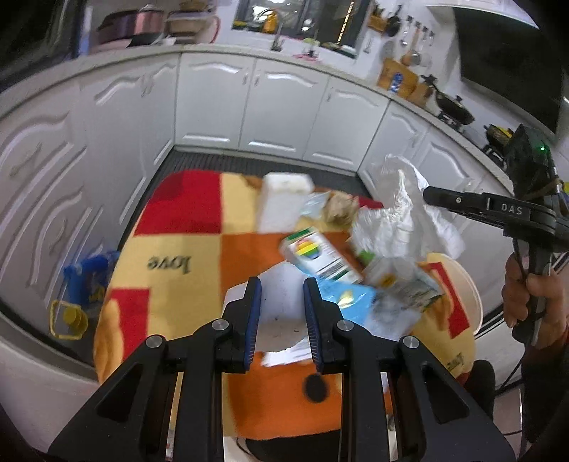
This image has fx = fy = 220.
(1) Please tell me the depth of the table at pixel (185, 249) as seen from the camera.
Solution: 26.4cm
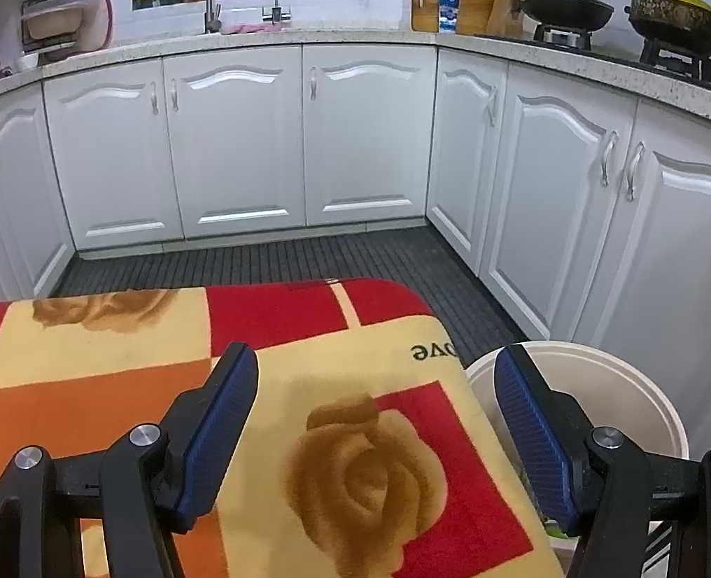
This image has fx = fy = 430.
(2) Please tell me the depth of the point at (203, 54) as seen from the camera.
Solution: 114.6cm
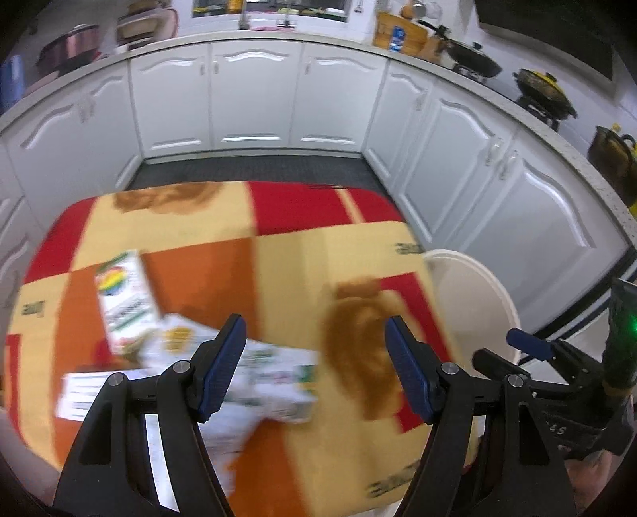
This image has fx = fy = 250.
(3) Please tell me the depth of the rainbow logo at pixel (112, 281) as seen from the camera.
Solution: 17.5cm
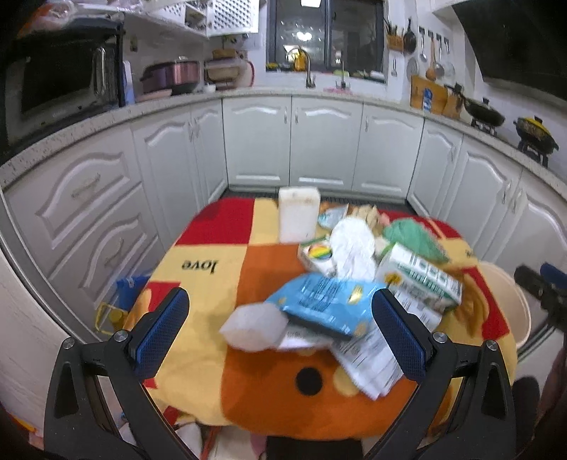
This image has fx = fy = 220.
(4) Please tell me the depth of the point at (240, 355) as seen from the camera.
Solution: 20.0cm
